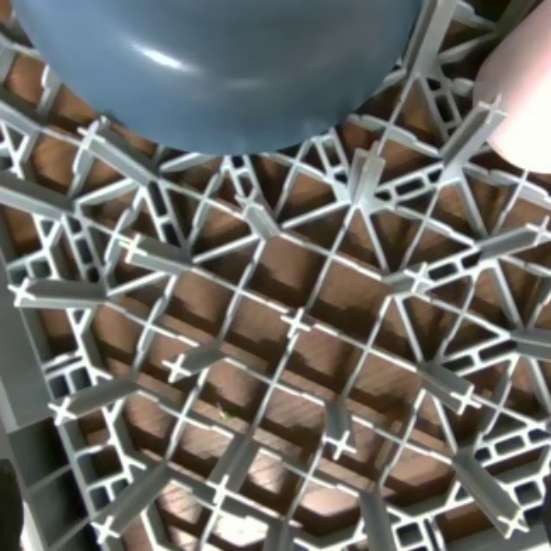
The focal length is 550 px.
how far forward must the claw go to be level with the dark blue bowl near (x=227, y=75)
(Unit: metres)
0.173 m
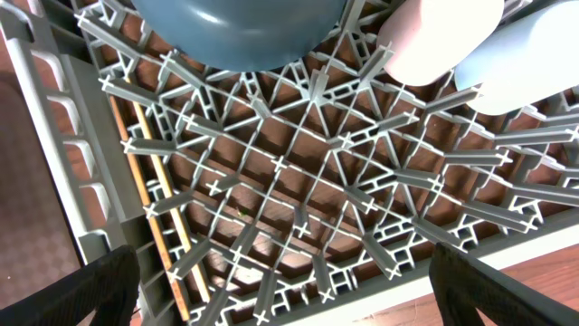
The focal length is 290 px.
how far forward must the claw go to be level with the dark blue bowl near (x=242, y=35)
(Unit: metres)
0.170 m
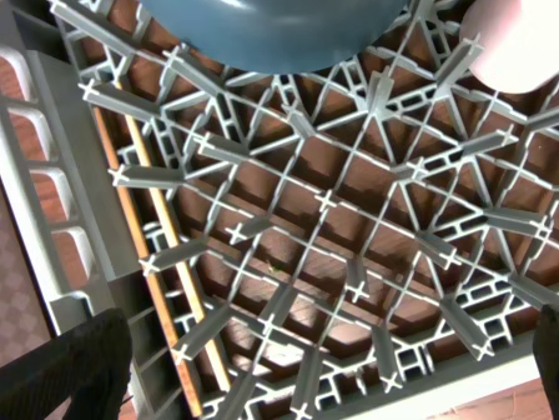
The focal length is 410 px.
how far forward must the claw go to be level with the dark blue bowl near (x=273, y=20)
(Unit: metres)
0.169 m
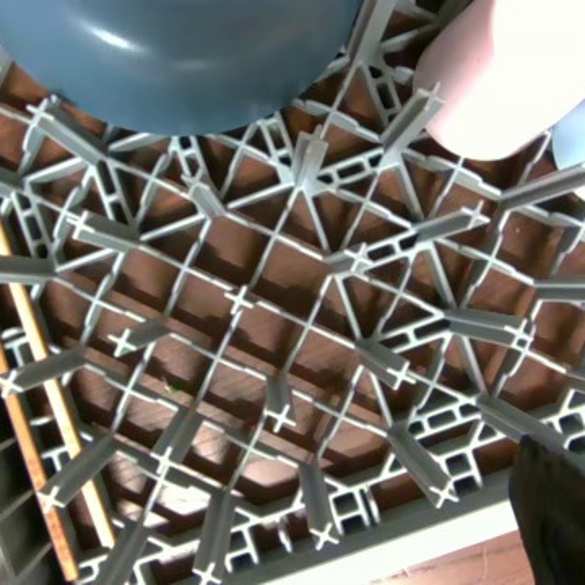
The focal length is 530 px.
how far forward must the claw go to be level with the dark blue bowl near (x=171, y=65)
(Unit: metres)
0.170 m
